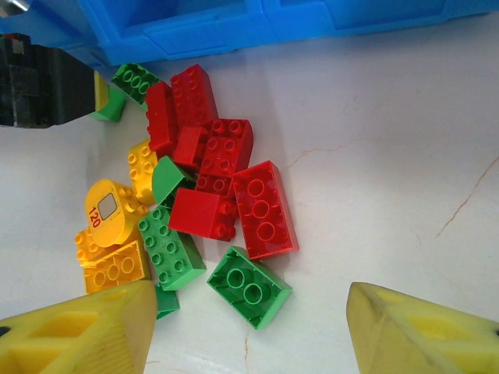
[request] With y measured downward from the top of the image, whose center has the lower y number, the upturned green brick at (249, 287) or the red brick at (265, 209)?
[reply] the red brick
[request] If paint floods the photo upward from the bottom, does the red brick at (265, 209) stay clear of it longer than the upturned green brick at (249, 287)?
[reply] yes
